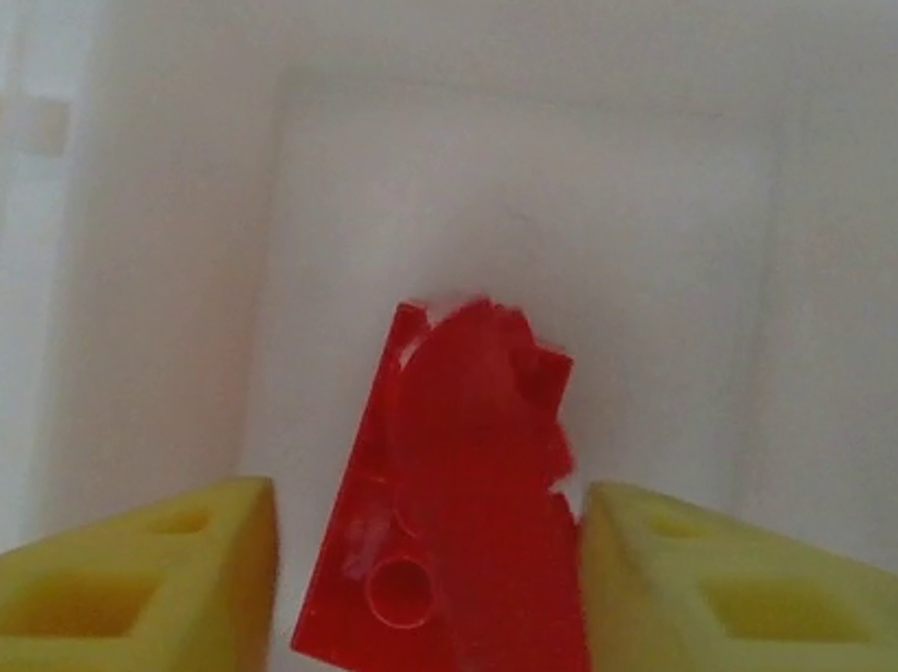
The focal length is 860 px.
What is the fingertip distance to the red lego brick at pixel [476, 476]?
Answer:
about 2.7 centimetres
